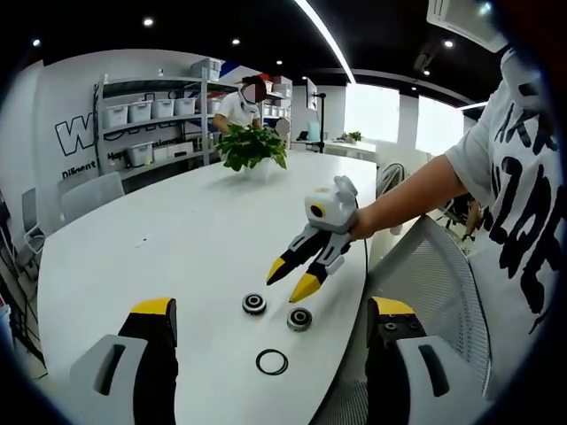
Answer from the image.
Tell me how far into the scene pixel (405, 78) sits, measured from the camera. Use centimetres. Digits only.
292.4

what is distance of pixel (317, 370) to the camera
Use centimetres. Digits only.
20.1

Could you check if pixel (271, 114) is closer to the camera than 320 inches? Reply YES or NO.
YES

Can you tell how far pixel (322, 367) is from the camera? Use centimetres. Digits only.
20.4

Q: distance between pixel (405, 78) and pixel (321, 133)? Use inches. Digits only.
145.2

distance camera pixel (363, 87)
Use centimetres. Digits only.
412.1

